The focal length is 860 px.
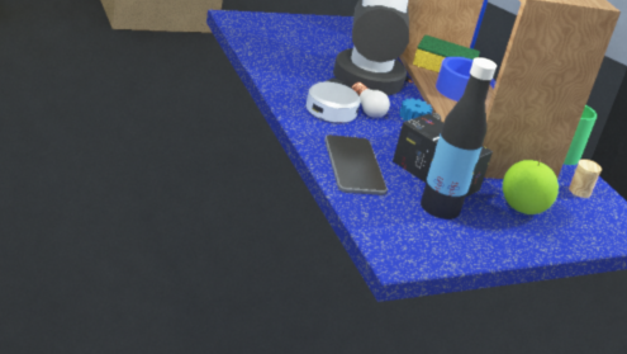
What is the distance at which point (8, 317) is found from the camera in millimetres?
2014

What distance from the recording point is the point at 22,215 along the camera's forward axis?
2332 mm

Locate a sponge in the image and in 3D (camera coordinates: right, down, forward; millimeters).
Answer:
[438, 52], at (235, -233, 1589)

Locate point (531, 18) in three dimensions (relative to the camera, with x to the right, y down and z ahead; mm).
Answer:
(307, -224, 1180)

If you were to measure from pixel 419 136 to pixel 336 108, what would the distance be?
167mm

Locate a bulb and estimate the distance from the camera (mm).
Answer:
(371, 100), 1397 mm

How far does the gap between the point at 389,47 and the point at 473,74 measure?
0.366 metres

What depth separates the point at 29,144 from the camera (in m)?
2.618

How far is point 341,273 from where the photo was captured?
2.360 meters

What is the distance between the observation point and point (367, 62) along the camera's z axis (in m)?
1.490

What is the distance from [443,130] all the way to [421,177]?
14.1cm

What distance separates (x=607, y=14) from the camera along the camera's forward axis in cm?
119.7

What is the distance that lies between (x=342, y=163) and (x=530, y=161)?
276mm

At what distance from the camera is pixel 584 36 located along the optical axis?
121.1cm

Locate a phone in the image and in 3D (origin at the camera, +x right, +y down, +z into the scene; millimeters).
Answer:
(355, 165), at (62, -17, 1265)

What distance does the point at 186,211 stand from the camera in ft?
8.120

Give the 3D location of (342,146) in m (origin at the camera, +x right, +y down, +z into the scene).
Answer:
(0.045, -0.046, 1.306)

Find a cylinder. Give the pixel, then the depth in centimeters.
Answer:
[584, 178], 131.2 centimeters
